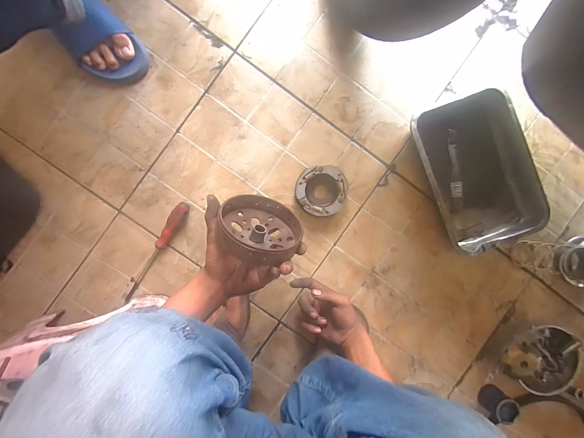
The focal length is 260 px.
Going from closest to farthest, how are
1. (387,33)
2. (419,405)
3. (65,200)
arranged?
(419,405) < (387,33) < (65,200)

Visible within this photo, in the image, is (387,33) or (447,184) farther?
(447,184)

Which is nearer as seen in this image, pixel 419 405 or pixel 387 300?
pixel 419 405

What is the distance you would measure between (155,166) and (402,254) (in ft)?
1.815

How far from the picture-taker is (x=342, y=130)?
1.787ft

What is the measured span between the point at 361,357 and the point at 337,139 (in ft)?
1.384

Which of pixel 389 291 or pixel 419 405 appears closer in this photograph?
pixel 419 405

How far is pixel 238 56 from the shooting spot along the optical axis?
20.79 inches

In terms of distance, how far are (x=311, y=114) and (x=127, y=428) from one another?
1.767ft

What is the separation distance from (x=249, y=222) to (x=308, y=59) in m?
0.386

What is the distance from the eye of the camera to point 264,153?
1.751 feet

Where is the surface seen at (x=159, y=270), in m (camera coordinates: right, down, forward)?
(-0.274, 0.107, 0.527)

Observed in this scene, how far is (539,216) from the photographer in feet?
1.699

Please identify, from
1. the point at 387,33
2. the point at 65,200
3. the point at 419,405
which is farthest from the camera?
the point at 65,200

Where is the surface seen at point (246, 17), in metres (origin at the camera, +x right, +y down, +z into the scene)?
(-0.094, -0.417, 0.527)

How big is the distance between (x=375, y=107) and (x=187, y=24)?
0.424m

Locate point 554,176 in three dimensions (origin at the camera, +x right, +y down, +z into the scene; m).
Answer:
(0.589, -0.095, 0.571)

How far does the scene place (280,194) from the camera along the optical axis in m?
0.533

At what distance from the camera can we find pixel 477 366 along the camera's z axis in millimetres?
564

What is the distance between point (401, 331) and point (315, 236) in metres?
0.281

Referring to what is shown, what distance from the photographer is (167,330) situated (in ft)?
0.585

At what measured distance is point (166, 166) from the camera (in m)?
0.524

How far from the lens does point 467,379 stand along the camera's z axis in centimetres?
56.7
